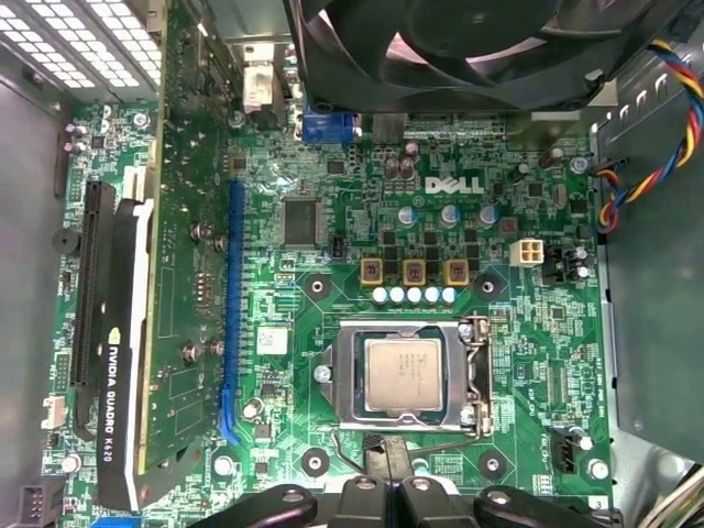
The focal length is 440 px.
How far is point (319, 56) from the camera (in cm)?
12.5
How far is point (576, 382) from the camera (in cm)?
18.6
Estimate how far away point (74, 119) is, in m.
0.206
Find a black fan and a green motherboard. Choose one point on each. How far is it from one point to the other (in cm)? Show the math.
Black fan: at (372, 55), depth ~ 13.0 cm
Green motherboard: at (345, 233), depth ~ 19.6 cm
Difference in the image plane ~ 4.9 cm
Depth difference = 19.6 - 13.0 = 6.6 cm
Total distance = sqrt(difference in the image plane**2 + depth difference**2) = sqrt(4.9**2 + 6.6**2) = 8.2 cm
